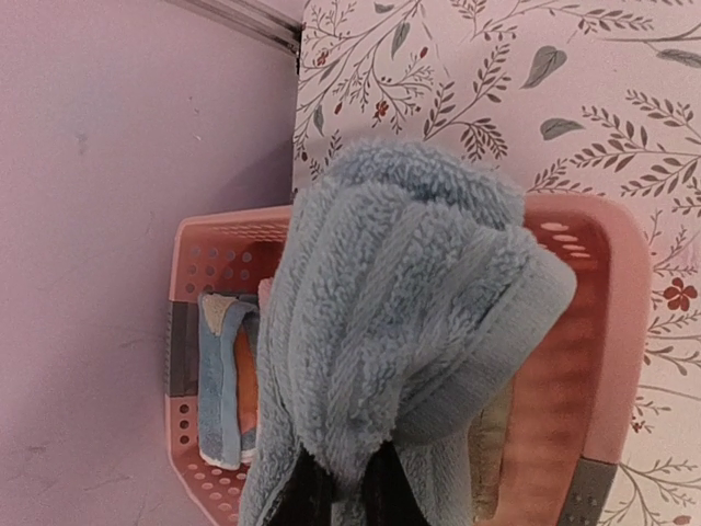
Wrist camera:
lens-to-spot at column 227, row 265 distance: 29.1 cm
the spot at column 483, row 344 camera depth: 7.5 cm
estimated depth of the spot at column 56, row 67: 22.2 cm
depth to the spot at column 240, row 237: 28.4 cm
closest to lens, the spot at column 276, row 93 or the spot at column 421, row 467: The spot at column 421, row 467
